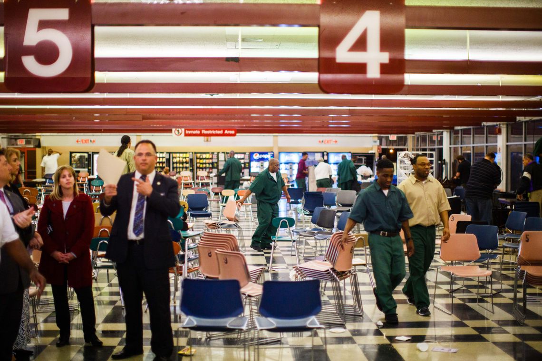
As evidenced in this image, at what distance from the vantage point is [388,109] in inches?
569

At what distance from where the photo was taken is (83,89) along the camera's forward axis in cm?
379

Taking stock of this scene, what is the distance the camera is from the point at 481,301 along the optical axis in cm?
625

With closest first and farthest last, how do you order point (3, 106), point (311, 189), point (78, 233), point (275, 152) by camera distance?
1. point (78, 233)
2. point (3, 106)
3. point (311, 189)
4. point (275, 152)

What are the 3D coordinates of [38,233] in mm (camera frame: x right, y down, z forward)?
(-1911, 440, 4281)

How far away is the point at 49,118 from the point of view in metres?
16.7

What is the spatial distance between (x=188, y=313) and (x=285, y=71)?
493 cm

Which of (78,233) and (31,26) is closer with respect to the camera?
(31,26)

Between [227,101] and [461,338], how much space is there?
28.8 feet

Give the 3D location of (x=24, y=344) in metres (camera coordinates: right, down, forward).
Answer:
(-2.04, 1.36, 4.32)

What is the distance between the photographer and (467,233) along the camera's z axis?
6.46 metres

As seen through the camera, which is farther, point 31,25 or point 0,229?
point 31,25

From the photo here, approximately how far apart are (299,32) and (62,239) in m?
5.17

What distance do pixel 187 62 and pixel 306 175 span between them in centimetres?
1269

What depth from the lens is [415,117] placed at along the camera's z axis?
1670 cm

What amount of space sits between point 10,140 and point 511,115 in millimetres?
25341

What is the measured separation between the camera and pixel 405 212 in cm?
526

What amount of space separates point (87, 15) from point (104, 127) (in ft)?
58.8

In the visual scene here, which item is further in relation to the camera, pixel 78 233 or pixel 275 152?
pixel 275 152

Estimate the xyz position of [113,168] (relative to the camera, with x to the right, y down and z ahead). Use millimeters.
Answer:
(-1129, -84, 3740)

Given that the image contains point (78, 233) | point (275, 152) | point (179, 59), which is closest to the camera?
point (78, 233)

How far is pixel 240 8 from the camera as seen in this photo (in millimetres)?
4930

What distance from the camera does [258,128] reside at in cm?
2228
